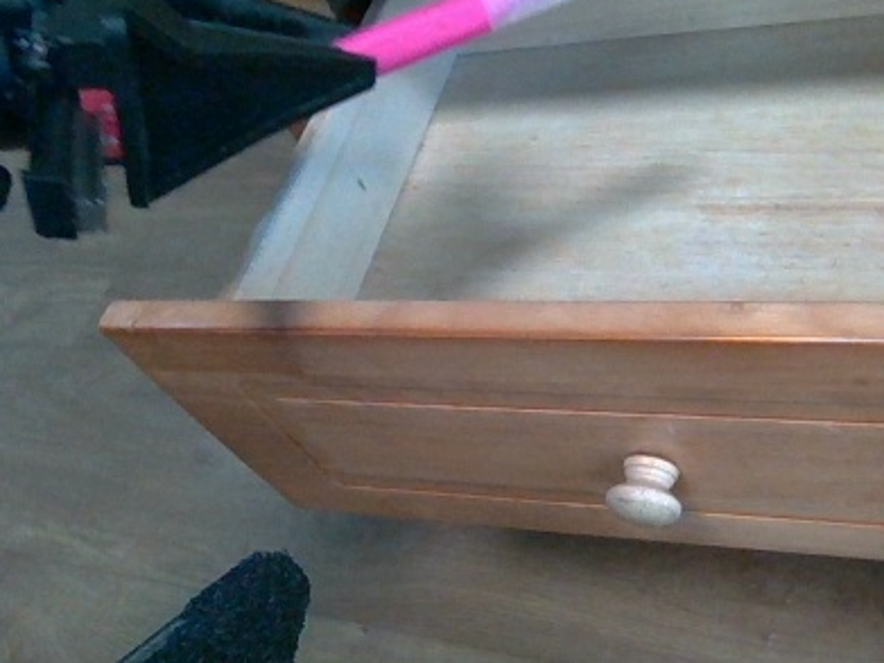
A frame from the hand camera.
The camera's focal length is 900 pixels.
**How far forward is the drawer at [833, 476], measured from the fingertips along where the gripper points? A rough figure will do.**
16 cm

**How far do I need to slide sideways to line up with the drawer? A rough figure will do.**
right: 8 cm

**Does the marker lie left or right of the jaws?**
left

**What distance along the pointing axis separates the jaws from the marker? A rough figure will do.**
23 cm

**To have my jaws aim straight at the marker, which way in my camera view: up or down?**
up

